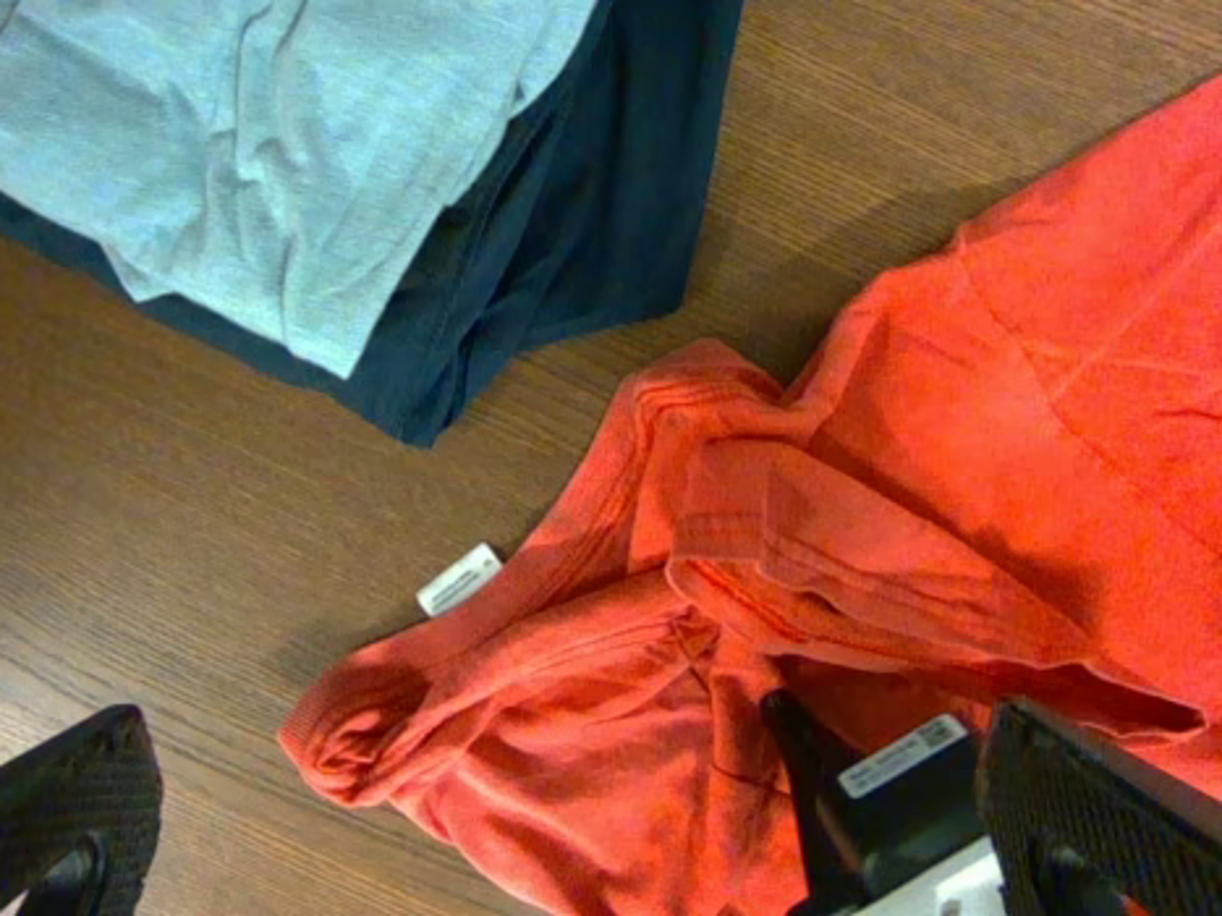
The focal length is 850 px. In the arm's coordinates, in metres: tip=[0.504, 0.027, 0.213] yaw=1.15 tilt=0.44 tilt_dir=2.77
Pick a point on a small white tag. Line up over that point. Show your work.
Small white tag: at (477, 566)
Going straight down, the gripper lands at: (589, 529)
Gap right in the picture: about -0.040 m
Gap up in the picture: about -0.015 m
Picture right, in the arm's axes = (cos(yaw), sin(yaw)) = (cos(1.15), sin(1.15)) = (0.408, 0.913)
Picture up, in the arm's axes = (-sin(yaw), cos(yaw)) = (-0.913, 0.408)
Move = gap right * picture right + gap up * picture up = -0.040 * (0.408, 0.913) + (-0.015) * (-0.913, 0.408) = (-0.003, -0.043) m
Goal = tip + move = (0.504, 0.027) + (-0.003, -0.043) = (0.501, -0.016) m
Length of the move = sqrt((-0.003)^2 + (-0.043)^2) = 0.043 m
Lined up before the move (within 0.02 m)? 0.043 >= 0.02, so no
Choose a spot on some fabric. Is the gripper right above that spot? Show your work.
Fabric: at (249, 142)
Going straight down, the gripper lands at: (589, 529)
Gap right in the picture: about -0.096 m
Gap up in the picture: about 0.116 m
Picture right, in the arm's axes = (cos(yaw), sin(yaw)) = (cos(1.15), sin(1.15)) = (0.408, 0.913)
Picture up, in the arm's axes = (-sin(yaw), cos(yaw)) = (-0.913, 0.408)
Move = gap right * picture right + gap up * picture up = -0.096 * (0.408, 0.913) + 0.116 * (-0.913, 0.408) = (-0.145, -0.040) m
Goal = tip + move = (0.504, 0.027) + (-0.145, -0.040) = (0.359, -0.013) m
Length of the move = sqrt((-0.145)^2 + (-0.040)^2) = 0.150 m
Lined up (within 0.02 m)? 0.150 >= 0.02, so no
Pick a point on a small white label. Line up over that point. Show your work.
Small white label: at (943, 731)
Going straight down, the gripper lands at: (589, 529)
Gap right in the picture: about 0.084 m
Gap up in the picture: about -0.033 m
Picture right, in the arm's axes = (cos(yaw), sin(yaw)) = (cos(1.15), sin(1.15)) = (0.408, 0.913)
Picture up, in the arm's axes = (-sin(yaw), cos(yaw)) = (-0.913, 0.408)
Move = gap right * picture right + gap up * picture up = 0.084 * (0.408, 0.913) + (-0.033) * (-0.913, 0.408) = (0.064, 0.063) m
Goal = tip + move = (0.504, 0.027) + (0.064, 0.063) = (0.568, 0.090) m
Length of the move = sqrt(0.064^2 + 0.063^2) = 0.090 m
Lined up before the move (within 0.02 m)? 0.090 >= 0.02, so no
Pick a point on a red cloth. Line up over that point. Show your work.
Red cloth: at (1058, 501)
Going straight down, the gripper lands at: (589, 529)
Gap right in the picture: about 0.168 m
Gap up in the picture: about 0.013 m
Picture right, in the arm's axes = (cos(yaw), sin(yaw)) = (cos(1.15), sin(1.15)) = (0.408, 0.913)
Picture up, in the arm's axes = (-sin(yaw), cos(yaw)) = (-0.913, 0.408)
Move = gap right * picture right + gap up * picture up = 0.168 * (0.408, 0.913) + 0.013 * (-0.913, 0.408) = (0.057, 0.159) m
Goal = tip + move = (0.504, 0.027) + (0.057, 0.159) = (0.561, 0.186) m
Length of the move = sqrt(0.057^2 + 0.159^2) = 0.169 m
Lined up before the move (within 0.02 m)? 0.169 >= 0.02, so no
